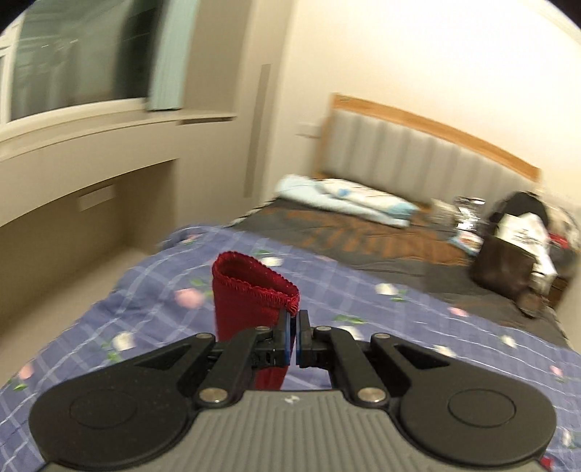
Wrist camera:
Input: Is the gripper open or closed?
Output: The gripper looks closed, with its two fingers nearly together.
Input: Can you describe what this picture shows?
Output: A black gripper is in front of a piece of dark red fabric over a blue-purple patterned bedspread, with a padded headboard and some blurry items in the background.
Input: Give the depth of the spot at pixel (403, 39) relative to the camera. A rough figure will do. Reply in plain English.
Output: The range from the camera to the spot at pixel (403, 39) is 51 in.
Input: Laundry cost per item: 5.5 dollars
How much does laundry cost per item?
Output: 5.5 dollars
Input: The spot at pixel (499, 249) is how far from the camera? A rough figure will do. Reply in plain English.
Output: The depth of the spot at pixel (499, 249) is 32 in.
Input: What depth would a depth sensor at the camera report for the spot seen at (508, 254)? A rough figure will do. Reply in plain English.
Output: The z-distance from the camera to the spot seen at (508, 254) is 31 in.
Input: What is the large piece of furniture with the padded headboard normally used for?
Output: It is a bed, which is normally used for sleeping and resting.
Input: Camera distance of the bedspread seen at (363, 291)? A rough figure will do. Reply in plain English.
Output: From the look of it, the bedspread seen at (363, 291) is 26 in from the camera.
